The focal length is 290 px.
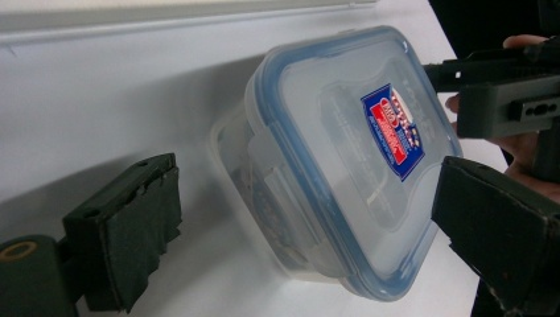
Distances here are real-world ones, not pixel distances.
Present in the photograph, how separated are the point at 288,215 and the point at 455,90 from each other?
169 millimetres

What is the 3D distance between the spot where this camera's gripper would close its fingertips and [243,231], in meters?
0.035

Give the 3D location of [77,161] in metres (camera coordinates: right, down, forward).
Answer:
(-0.066, 0.001, 0.092)

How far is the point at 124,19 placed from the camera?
0.361 feet

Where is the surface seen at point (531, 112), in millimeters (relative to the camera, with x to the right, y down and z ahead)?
(109, -20, 123)

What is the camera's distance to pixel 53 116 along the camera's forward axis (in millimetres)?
92

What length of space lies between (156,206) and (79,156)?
0.125ft

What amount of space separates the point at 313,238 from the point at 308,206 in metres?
0.011

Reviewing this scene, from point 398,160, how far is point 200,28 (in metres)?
0.109

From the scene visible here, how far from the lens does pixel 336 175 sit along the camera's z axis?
9.2 cm

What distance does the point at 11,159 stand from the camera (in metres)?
0.083

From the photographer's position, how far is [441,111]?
15.9 centimetres

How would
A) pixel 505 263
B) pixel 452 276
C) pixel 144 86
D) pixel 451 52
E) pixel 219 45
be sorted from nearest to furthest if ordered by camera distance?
pixel 505 263
pixel 144 86
pixel 219 45
pixel 452 276
pixel 451 52

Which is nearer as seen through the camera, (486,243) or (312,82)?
(486,243)

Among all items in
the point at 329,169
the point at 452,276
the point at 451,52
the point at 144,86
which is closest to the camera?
the point at 329,169

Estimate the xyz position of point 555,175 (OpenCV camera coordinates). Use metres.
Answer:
(0.167, 0.010, 0.172)

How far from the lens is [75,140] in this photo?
0.094 meters

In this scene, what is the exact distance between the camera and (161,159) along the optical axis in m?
0.086

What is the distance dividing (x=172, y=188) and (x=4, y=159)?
47 mm

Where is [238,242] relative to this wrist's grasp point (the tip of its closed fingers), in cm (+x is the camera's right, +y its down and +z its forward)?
(-2.7, 2.7, 0.5)

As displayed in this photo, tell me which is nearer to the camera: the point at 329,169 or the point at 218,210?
the point at 329,169

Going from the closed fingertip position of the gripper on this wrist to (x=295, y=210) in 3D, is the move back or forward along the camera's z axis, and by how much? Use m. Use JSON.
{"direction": "back", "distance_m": 0.024}

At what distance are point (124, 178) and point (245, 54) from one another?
0.329 feet

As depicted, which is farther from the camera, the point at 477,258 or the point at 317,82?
the point at 317,82

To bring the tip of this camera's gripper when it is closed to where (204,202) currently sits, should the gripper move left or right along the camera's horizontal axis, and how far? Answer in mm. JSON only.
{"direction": "left", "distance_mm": 40}

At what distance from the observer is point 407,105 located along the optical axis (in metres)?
0.135

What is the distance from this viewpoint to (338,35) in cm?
11.7
